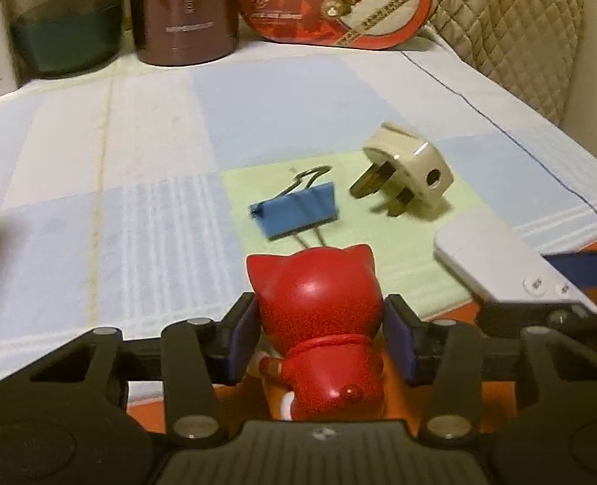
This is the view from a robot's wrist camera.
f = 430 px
How far back from the lens is the spot at pixel x=128, y=178, in centimeters? 24.9 centimeters
I'm wondering how far the spot at pixel x=540, y=229 is from the spot at pixel x=489, y=250. In centimeters, please. 6.6 centimeters
Work out how far the spot at pixel x=489, y=250 is from the camera's viewpoint. In centimeters, please. 18.9 centimeters
